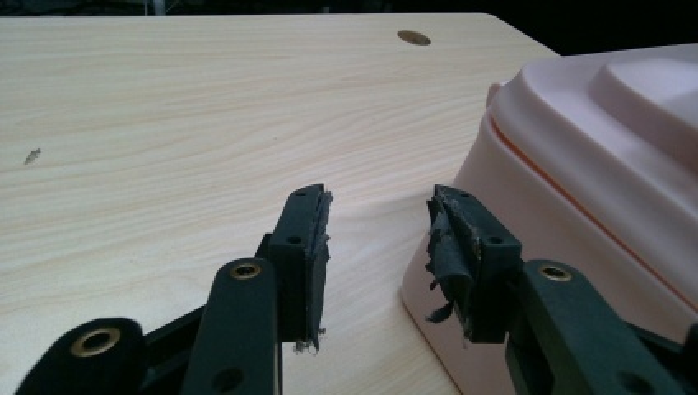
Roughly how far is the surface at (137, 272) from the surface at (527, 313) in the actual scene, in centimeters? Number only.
20.2

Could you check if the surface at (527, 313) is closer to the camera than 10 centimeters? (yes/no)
yes

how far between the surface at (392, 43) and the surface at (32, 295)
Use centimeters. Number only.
45.9

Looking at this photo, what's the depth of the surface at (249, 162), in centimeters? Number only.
27.5

